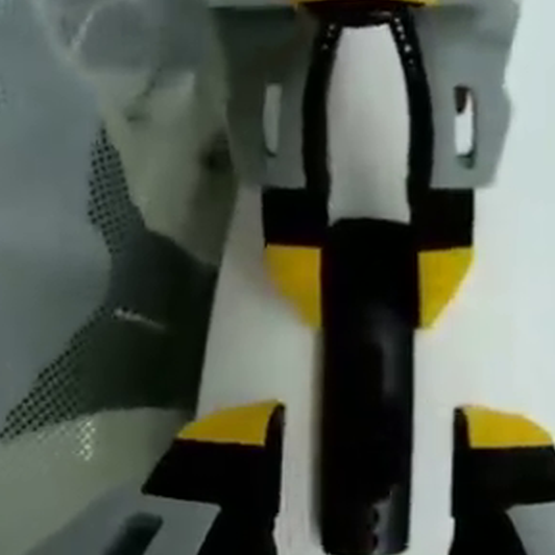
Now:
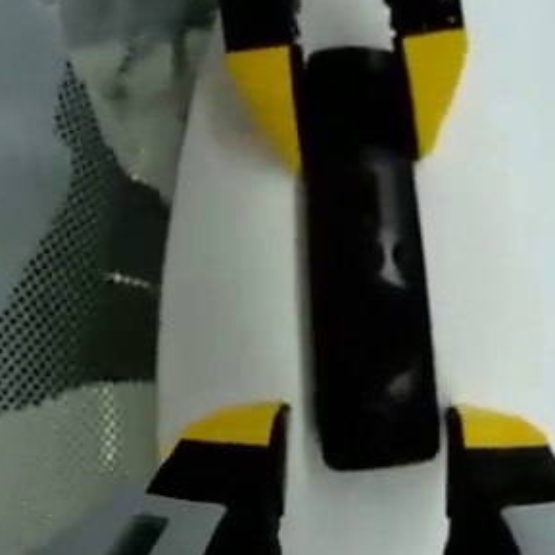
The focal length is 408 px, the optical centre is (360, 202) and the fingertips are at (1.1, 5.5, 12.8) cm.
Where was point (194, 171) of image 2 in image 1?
[229, 306]
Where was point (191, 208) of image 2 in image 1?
[225, 336]
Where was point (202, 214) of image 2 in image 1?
[235, 338]
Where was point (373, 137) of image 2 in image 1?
[383, 297]
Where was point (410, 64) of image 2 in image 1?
[421, 270]
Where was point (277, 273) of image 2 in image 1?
[296, 399]
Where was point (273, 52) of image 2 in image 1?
[307, 251]
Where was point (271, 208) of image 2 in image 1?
[293, 347]
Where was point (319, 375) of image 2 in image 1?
[325, 482]
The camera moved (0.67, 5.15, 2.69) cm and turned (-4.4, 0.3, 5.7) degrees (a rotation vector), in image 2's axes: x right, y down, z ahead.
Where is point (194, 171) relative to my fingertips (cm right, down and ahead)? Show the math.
Same point in image 1: (229, 306)
Lens distortion: too large to triangulate
Estimated depth: about 16.2 cm
Right of the camera: about -7.0 cm
Down from the camera: about -1.3 cm
From the fingertips = (right, down, depth) - fingertips = (-7.0, -1.3, 16.2) - (1.1, 5.5, 12.8) = (-8.1, -6.8, 3.4) cm
Would closing now pinch that exact spot? no
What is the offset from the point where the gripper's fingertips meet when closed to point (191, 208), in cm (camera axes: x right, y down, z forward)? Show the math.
Same point in image 1: (225, 336)
Lens distortion: too large to triangulate
Estimated depth: about 15.7 cm
Right of the camera: about -6.9 cm
Down from the camera: about 0.2 cm
From the fingertips = (right, down, depth) - fingertips = (-6.9, 0.2, 15.7) - (1.1, 5.5, 12.8) = (-8.0, -5.3, 2.9) cm
Would closing now pinch that exact spot? no
